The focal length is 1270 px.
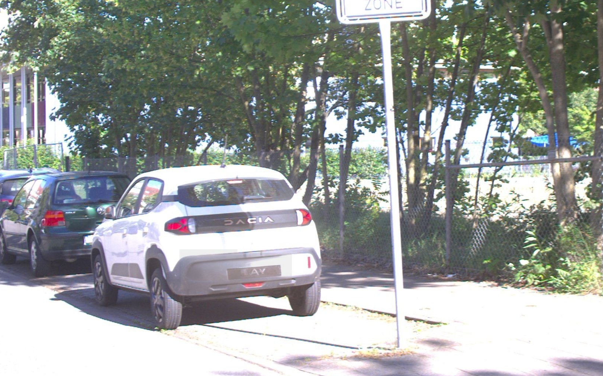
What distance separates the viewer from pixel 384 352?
9422 mm

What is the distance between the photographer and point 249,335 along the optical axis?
36.5 feet

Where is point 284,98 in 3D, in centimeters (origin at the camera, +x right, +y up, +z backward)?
(-29, 155, -2196)

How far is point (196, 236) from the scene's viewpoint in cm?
1142

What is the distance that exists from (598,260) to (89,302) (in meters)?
5.82

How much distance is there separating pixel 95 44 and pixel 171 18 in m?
4.25

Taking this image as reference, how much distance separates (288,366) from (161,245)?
2885 mm

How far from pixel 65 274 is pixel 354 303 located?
20.7 feet

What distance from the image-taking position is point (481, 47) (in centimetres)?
2049

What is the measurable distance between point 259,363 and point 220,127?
1952 centimetres

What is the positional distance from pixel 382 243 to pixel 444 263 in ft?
9.75

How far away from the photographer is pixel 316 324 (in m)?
11.7

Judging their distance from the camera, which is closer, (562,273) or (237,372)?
(237,372)

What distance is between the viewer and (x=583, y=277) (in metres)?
12.2

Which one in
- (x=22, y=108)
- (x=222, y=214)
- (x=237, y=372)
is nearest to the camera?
(x=237, y=372)

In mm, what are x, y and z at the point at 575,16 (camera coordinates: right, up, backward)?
(2903, 1812, -13426)

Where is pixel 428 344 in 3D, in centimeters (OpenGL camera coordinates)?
(97, -119, -971)

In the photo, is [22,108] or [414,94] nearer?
[414,94]

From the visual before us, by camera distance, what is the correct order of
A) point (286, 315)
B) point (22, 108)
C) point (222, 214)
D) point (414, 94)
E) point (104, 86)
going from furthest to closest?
point (22, 108), point (104, 86), point (414, 94), point (286, 315), point (222, 214)

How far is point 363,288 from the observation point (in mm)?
14094

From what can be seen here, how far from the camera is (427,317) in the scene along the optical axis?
1120cm

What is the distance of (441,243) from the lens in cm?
1757

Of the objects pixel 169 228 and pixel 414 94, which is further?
pixel 414 94
